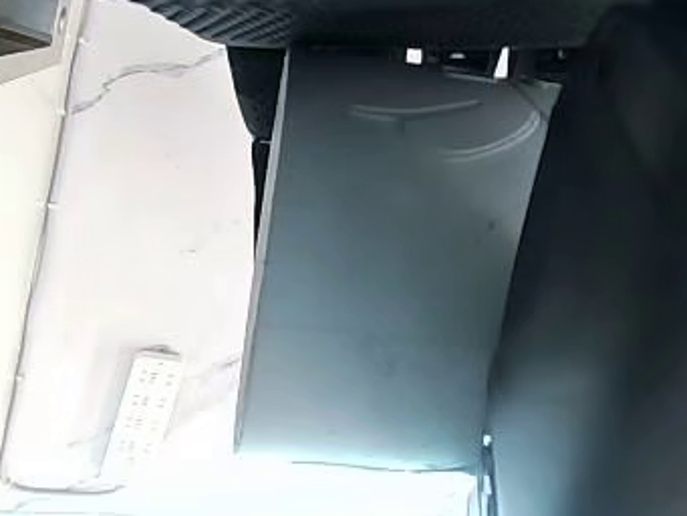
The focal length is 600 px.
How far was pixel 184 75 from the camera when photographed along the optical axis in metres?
0.811

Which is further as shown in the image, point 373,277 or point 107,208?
point 107,208

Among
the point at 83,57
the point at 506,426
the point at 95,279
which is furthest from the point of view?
the point at 95,279

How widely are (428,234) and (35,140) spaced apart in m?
0.704

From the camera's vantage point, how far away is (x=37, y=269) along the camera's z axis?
87.1cm

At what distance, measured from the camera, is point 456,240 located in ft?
0.276

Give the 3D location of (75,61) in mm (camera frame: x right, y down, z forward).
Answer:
(-335, -249, 776)

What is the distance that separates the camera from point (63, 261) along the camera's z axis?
87.4 cm

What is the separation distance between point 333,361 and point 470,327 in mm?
20

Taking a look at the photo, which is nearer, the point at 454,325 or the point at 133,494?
the point at 454,325

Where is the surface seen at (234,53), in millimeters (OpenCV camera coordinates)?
(-19, -36, 106)

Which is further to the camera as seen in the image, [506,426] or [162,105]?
[162,105]

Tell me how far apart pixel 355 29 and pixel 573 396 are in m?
0.052

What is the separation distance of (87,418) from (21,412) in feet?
0.293

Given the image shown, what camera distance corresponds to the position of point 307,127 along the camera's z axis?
0.088 m

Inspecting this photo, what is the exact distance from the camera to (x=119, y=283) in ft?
2.968

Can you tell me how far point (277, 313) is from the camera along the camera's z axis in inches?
3.43

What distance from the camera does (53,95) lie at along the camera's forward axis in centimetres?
72.2

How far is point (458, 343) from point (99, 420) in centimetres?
101.0

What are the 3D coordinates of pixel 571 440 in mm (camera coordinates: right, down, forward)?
(23, 19, 61)

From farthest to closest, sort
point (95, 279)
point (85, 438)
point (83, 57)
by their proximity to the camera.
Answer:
point (85, 438) → point (95, 279) → point (83, 57)

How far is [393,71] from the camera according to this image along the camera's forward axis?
91mm

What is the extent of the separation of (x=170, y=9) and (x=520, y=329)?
0.190ft
